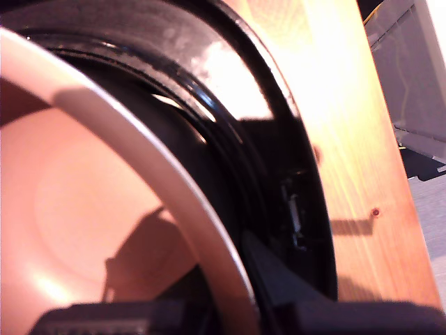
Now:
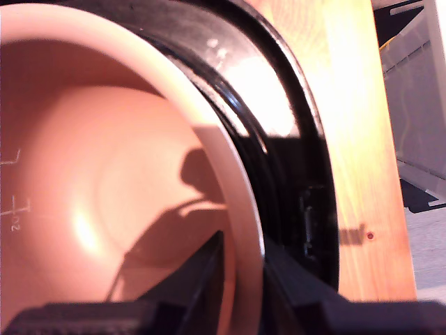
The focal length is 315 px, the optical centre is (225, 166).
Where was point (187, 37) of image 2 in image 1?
[141, 31]
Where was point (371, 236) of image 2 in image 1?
[376, 212]
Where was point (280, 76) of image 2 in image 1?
[245, 59]
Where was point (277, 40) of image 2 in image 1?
[236, 21]
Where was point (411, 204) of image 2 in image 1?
[419, 173]
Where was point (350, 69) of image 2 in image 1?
[334, 42]
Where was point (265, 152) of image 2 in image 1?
[242, 143]
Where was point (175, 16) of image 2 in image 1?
[126, 10]
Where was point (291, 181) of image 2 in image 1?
[272, 169]
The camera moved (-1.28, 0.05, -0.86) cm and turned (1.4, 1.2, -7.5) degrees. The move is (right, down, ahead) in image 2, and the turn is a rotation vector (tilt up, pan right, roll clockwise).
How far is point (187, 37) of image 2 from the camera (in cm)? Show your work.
Match in image 1: (141, 31)
Lens distortion: small
Corrected for the turn = (141, 31) rotated by (-1.4, -1.2, 7.5) degrees = (153, 29)
Parallax in x = 153 - 187 = -34 px
Pixels from centre = 153 - 225 = -72 px
Depth = (focal length · move right - pixels from centre · move ahead) / parallax = (315 · (-1.28) - (-72) · (-0.86)) / (-34) = (-403.2 - 61.92) / (-34) = -465.12 / (-34) = 13.7 cm
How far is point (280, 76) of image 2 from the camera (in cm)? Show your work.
Match in image 1: (245, 59)
Lens distortion: small
Corrected for the turn = (245, 59) rotated by (-1.4, -1.2, 7.5) degrees = (251, 71)
Parallax in x = 251 - 280 = -29 px
Pixels from centre = 251 - 225 = 26 px
Depth = (focal length · move right - pixels from centre · move ahead) / parallax = (315 · (-1.28) - 26 · (-0.86)) / (-29) = (-403.2 - (-22.36)) / (-29) = -380.84 / (-29) = 13.1 cm
